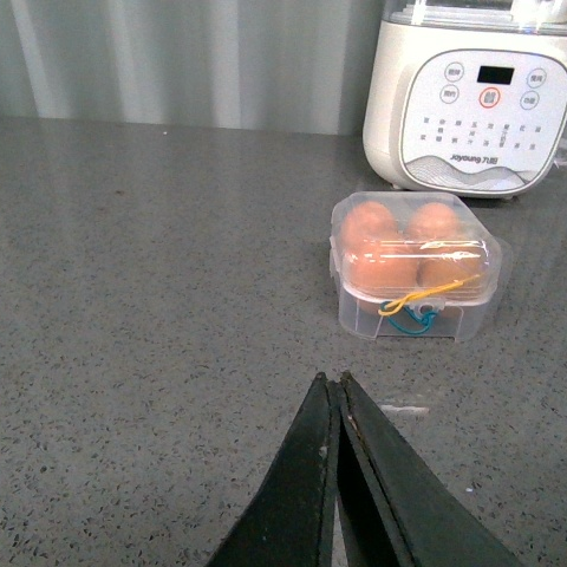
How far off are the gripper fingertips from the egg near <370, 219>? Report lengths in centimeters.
23.1 cm, roughly.
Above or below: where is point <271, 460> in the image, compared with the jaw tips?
In the image, point <271, 460> is below the jaw tips.
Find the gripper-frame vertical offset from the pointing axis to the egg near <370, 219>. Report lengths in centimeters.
It's 4.7 cm down in the gripper's frame.
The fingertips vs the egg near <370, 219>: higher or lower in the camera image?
In the camera image, the fingertips appear lower than the egg near <370, 219>.
